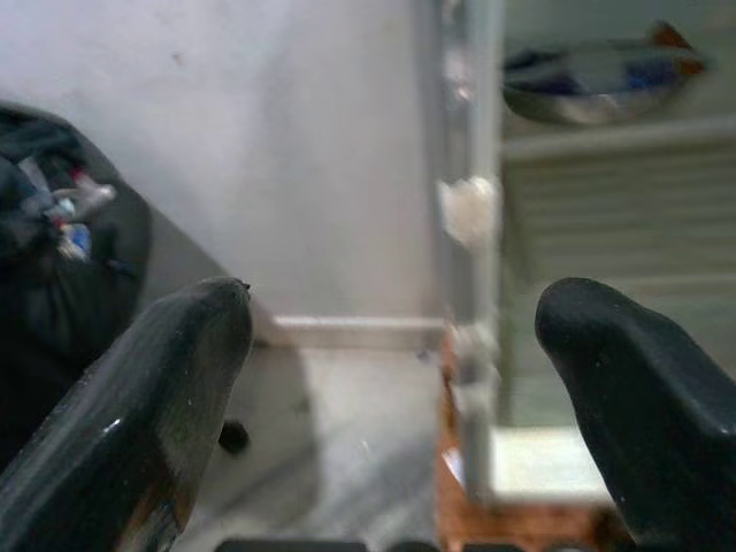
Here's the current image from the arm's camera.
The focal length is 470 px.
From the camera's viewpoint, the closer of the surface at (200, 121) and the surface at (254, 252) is the surface at (200, 121).
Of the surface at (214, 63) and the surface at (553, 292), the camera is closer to the surface at (553, 292).
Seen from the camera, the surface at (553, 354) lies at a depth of ninety-four millimetres.
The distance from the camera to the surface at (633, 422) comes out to seventy millimetres.
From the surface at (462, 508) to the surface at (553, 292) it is five hundred ninety-three millimetres.
